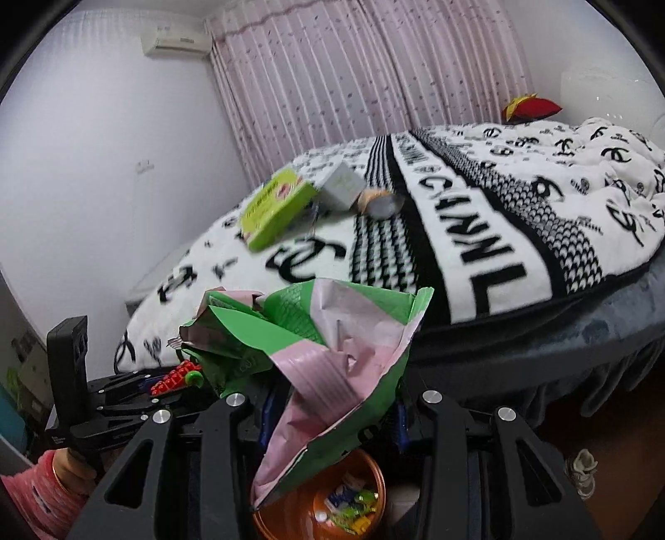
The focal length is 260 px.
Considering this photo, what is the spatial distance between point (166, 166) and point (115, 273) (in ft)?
2.90

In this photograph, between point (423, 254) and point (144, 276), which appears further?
point (144, 276)

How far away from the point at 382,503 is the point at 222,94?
10.015 ft

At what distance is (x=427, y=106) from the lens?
69.20 inches

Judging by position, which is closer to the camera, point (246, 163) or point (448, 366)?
point (448, 366)

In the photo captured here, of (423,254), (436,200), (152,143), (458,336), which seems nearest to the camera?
(458,336)

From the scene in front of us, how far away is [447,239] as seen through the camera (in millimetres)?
298

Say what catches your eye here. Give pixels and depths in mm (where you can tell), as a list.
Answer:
- orange tube (380,202): 346 mm
- green box (277,208): 380 mm
- shoe (584,478)
- grey box (343,187): 386 mm

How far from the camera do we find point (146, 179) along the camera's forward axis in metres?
1.28

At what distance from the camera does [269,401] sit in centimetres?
7.9

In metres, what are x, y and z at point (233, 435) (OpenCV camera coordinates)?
(-0.029, 0.042, 0.060)

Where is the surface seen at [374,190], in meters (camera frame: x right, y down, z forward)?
(0.060, -0.148, 0.365)

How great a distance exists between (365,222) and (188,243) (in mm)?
1512

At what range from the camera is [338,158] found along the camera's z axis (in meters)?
1.03

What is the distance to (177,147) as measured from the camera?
150.9 centimetres

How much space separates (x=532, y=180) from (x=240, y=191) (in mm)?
2538

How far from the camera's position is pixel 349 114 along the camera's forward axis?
6.430 ft

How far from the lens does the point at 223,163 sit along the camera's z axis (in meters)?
2.07
